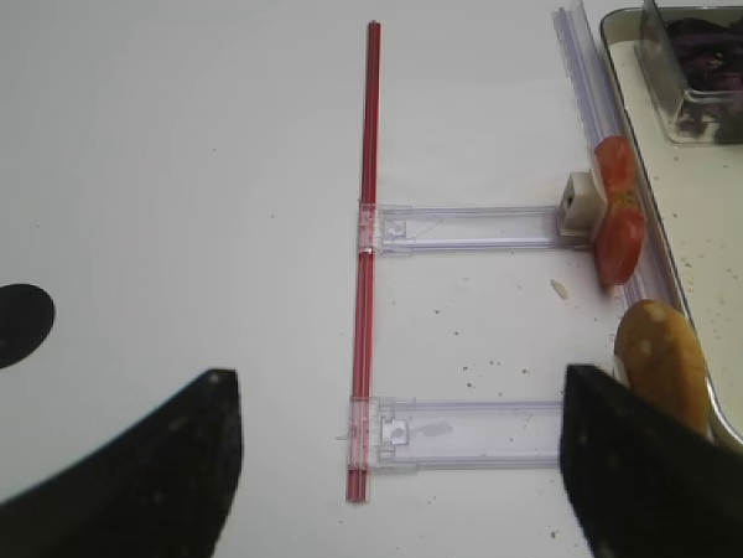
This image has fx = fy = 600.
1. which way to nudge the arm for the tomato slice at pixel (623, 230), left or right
right
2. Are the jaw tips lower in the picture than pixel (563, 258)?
yes
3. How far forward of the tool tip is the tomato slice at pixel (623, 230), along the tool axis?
22.6 cm
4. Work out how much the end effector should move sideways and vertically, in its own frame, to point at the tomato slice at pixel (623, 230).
right 12.9 cm, then down 3.5 cm
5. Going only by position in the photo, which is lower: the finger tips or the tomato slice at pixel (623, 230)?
the finger tips
